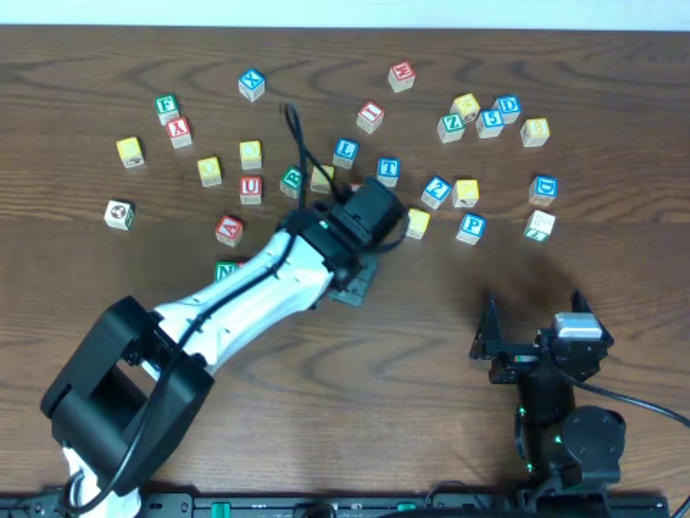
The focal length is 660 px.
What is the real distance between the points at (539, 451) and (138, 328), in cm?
44.6
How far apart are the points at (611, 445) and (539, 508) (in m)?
0.103
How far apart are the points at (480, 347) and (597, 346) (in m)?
0.127
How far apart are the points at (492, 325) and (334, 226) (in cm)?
23.2
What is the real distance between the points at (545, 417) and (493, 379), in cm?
7.4
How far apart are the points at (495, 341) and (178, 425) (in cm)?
39.0
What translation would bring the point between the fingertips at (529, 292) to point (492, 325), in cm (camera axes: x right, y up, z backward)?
-5.8, -3.4, 4.5
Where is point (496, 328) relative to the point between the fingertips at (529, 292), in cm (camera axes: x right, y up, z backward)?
-5.4, -3.7, 4.8
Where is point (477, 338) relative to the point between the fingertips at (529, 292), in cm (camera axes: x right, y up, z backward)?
-6.2, -5.3, 0.5
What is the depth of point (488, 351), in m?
0.713
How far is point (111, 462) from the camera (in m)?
0.463
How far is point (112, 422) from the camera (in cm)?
47.0
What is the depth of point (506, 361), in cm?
69.7
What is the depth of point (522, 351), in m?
0.699
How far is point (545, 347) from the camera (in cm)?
70.0
